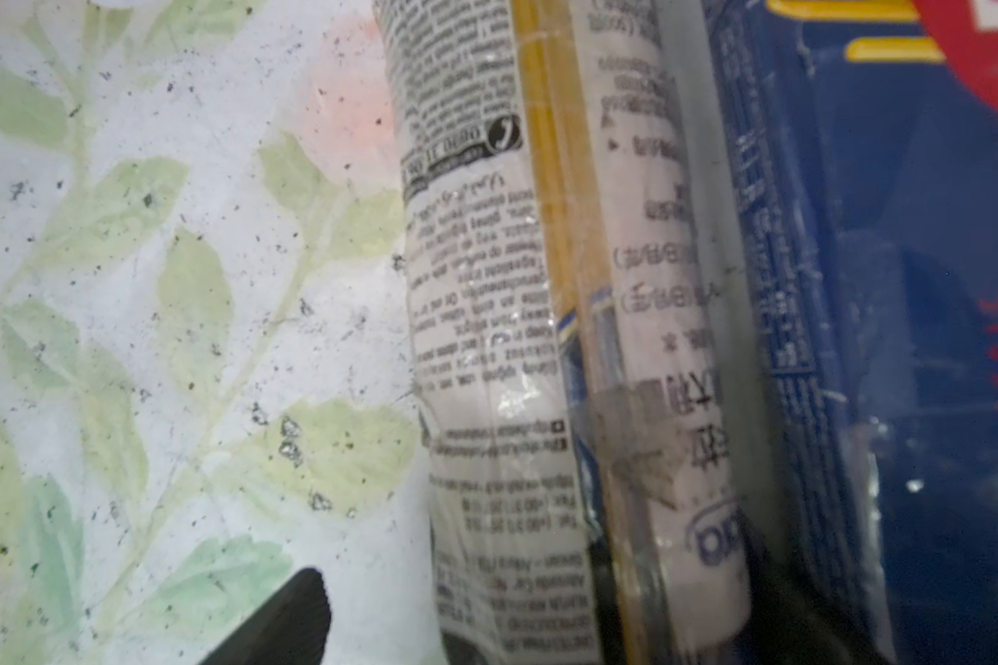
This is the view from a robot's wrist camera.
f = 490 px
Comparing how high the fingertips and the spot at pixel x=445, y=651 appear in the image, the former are higher.
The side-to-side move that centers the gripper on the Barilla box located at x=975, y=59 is 0.06 m to the right.
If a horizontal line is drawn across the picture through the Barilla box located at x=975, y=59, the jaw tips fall below it.
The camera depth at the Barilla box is 0.07 m.
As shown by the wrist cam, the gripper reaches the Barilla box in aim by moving up.
